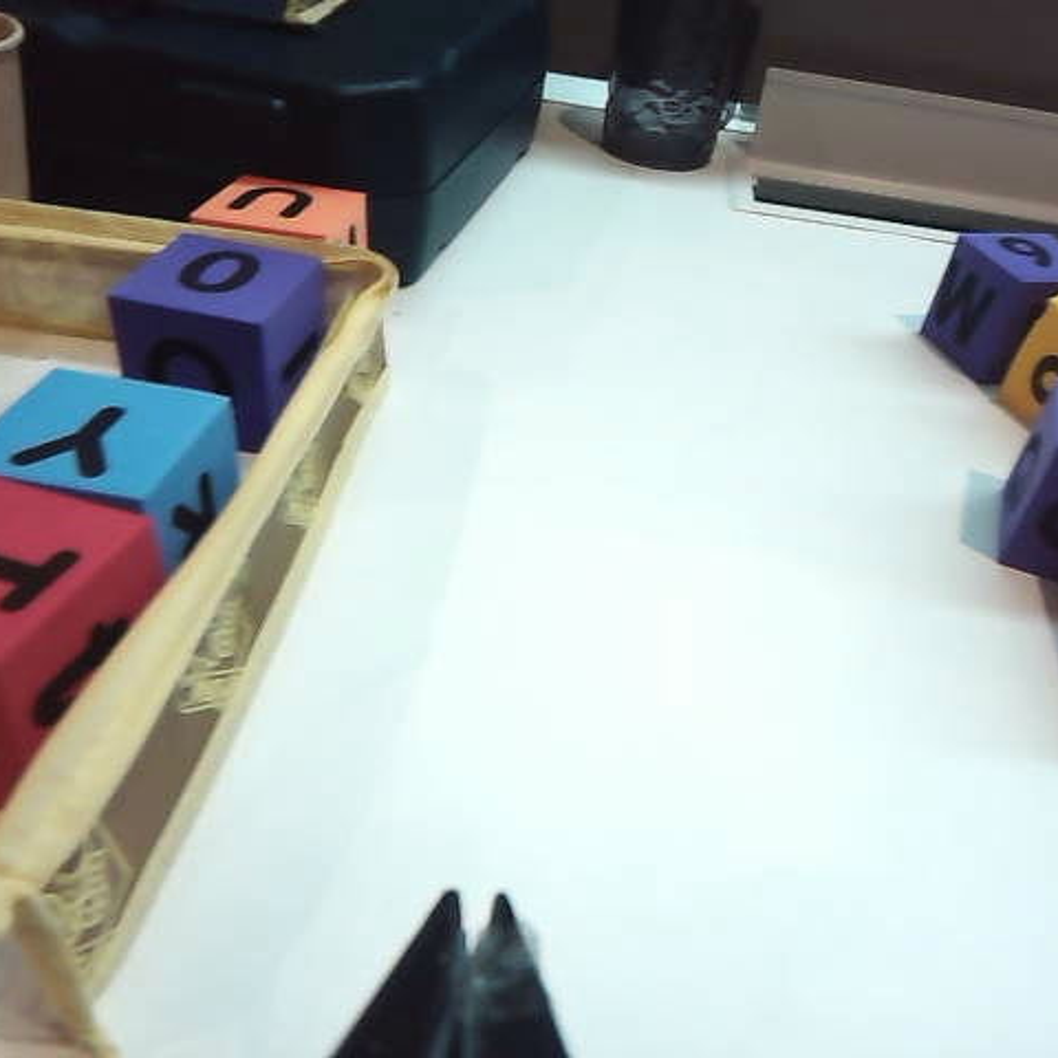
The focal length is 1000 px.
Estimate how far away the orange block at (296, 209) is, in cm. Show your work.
True size ≈ 5.7 cm
Endpoints: (213, 197), (365, 219)
Size in the image = √((365 - 213)² + (219 - 197)²) = 154 px
Distance from the camera = focal length · true size / size in the image = 1000 · 5.7 / 154 = 37.0 cm
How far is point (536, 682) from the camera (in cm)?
27.6
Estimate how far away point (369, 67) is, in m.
0.410
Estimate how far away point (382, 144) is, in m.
0.405
